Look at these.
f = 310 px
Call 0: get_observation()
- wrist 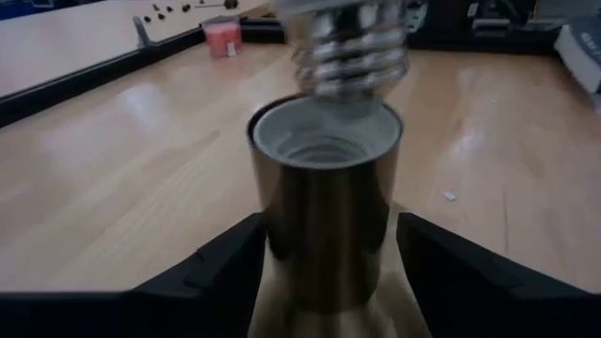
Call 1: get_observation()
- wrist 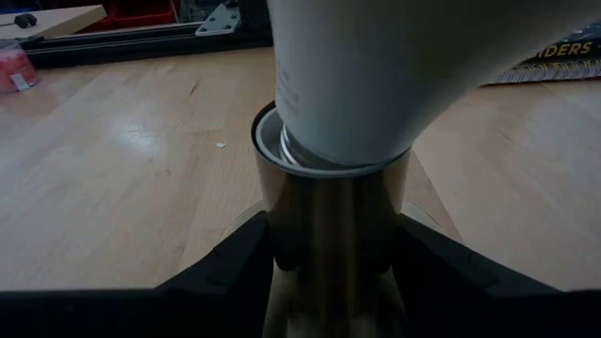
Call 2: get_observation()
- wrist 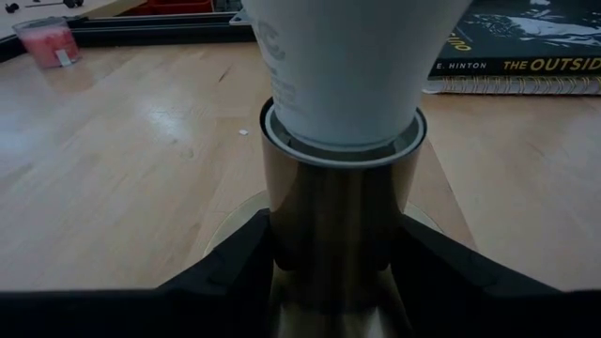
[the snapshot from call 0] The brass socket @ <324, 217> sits 3cm from the gripper's fingertips.
